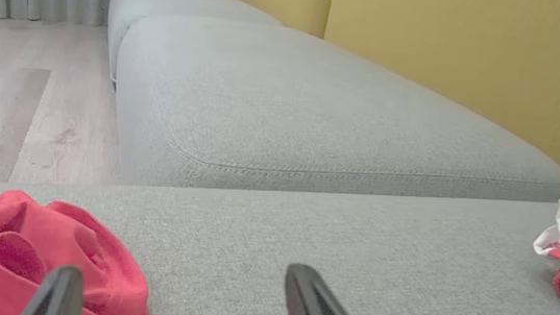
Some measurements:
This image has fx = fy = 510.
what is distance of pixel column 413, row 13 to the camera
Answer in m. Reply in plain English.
Pixel column 413, row 13 sits 1.242 m from the camera.
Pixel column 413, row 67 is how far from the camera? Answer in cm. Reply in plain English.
From the lens, pixel column 413, row 67 is about 120.4 cm away.
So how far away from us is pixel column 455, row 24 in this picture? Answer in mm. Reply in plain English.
Pixel column 455, row 24 is at a depth of 1100 mm.
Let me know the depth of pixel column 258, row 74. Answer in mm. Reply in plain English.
Pixel column 258, row 74 is at a depth of 824 mm.
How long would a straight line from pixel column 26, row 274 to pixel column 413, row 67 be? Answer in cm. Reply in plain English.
Measured in 3D, the distance from pixel column 26, row 274 to pixel column 413, row 67 is 111.1 cm.
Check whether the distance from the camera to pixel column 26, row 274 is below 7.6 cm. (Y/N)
N
